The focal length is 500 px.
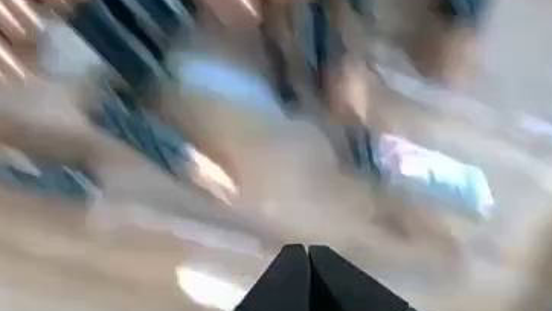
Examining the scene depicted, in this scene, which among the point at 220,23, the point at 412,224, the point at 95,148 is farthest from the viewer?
the point at 412,224

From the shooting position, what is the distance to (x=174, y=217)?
0.183 m

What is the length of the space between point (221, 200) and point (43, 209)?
0.066m

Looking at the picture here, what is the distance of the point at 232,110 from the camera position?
0.162m

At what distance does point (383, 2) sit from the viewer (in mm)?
145

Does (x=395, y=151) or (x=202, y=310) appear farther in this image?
(x=202, y=310)

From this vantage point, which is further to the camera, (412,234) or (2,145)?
(412,234)

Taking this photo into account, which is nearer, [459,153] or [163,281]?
[459,153]

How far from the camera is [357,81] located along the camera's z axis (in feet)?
0.515

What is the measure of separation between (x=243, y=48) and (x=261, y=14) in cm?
1.1

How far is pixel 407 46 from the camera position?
15.2 cm

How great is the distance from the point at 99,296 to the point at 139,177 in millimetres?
63

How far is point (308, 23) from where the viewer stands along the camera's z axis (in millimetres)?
148

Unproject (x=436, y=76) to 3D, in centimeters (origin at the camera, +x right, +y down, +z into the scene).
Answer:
(5.0, -2.4, 15.7)

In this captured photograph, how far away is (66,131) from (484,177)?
145 mm

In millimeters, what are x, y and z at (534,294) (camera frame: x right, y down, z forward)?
(109, 59, 209)

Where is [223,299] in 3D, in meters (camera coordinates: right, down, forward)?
(-0.022, 0.061, 0.205)

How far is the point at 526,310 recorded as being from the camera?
0.699 feet

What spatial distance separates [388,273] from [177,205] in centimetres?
8.9

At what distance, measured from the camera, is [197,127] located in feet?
0.542

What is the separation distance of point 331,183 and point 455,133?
0.045 meters

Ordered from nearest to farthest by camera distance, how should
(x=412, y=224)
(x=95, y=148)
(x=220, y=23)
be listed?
(x=220, y=23) < (x=95, y=148) < (x=412, y=224)

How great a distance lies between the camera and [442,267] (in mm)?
200
